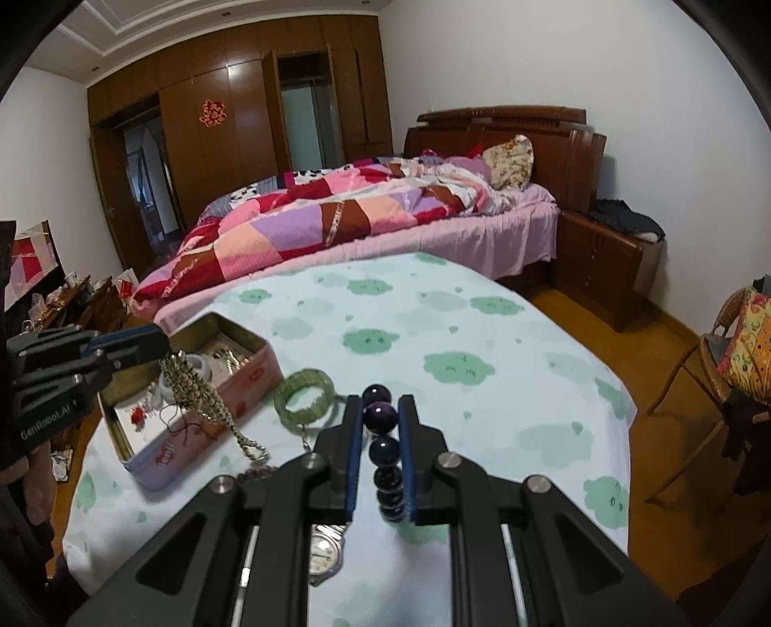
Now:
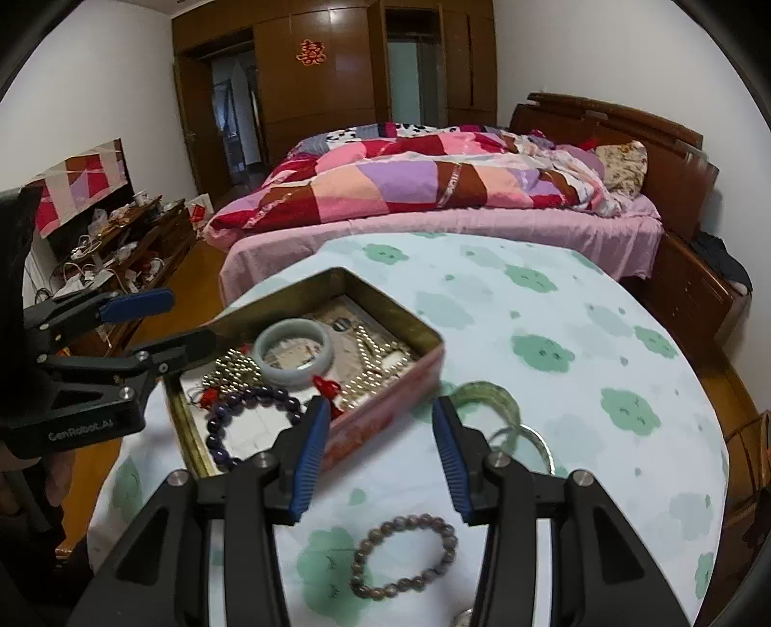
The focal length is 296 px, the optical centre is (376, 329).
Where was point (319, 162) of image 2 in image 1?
[221, 224]
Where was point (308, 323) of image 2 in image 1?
[194, 356]
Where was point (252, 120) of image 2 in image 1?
[165, 187]
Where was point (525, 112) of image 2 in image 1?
[416, 135]
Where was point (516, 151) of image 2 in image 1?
[402, 175]
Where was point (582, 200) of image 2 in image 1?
[467, 205]
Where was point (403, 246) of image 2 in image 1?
[269, 286]
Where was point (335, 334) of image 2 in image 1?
[213, 360]
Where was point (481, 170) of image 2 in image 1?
[363, 203]
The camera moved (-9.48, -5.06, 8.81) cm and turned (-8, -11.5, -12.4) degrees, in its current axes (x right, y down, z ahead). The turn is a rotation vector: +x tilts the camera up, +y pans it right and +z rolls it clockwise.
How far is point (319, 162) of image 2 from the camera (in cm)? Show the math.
Same point in image 1: (221, 224)
Lens distortion: too large to triangulate
Estimated depth: about 103.9 cm
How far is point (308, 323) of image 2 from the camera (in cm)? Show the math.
Same point in image 1: (194, 356)
Lens distortion: too large to triangulate
Estimated depth: about 27.0 cm
